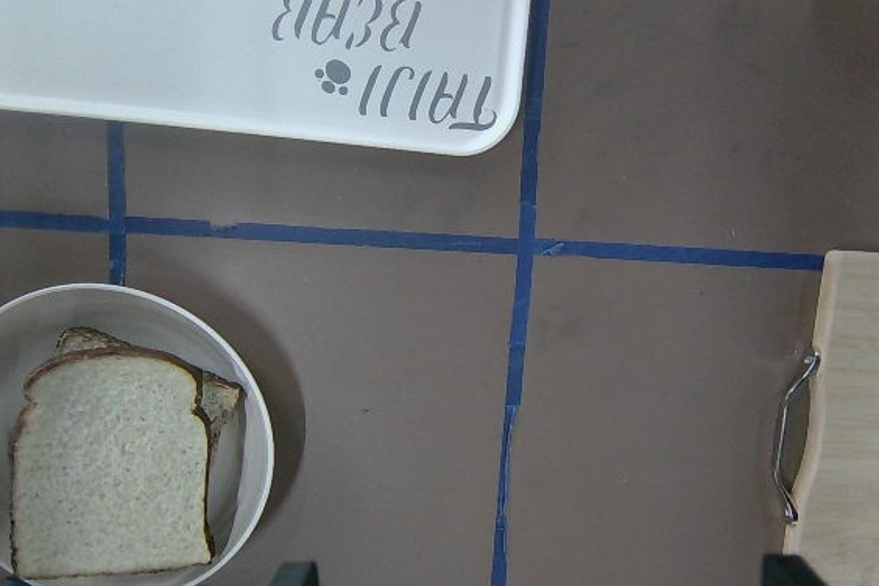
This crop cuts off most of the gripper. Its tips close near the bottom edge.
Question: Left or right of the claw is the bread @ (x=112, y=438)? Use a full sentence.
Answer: To center on the bread @ (x=112, y=438), the arm must translate left.

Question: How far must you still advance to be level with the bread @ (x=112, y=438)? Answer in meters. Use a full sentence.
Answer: In the pointing direction, the distance still to close between the jaws and the bread @ (x=112, y=438) is 0.246 m.

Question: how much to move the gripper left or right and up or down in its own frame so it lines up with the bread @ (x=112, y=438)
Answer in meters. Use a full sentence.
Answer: In gripper coordinates, pointing the fingers straight at the bread @ (x=112, y=438) calls for a shift of 0.221 m left and 0.035 m down.

